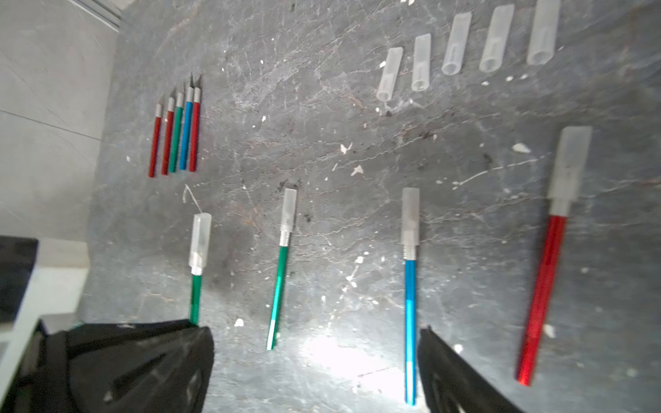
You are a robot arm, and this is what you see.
Input: If I want the fingers aimed exactly at the translucent protective cap at pixel (391,69), how do I shift them without going forward in millimetres? Digits only. Count right and up as positive.
Output: (61, 97)
Input: Distance the end effector must still advance to come level with the translucent protective cap at pixel (391,69) in millimetres? Digits only.
Output: 164
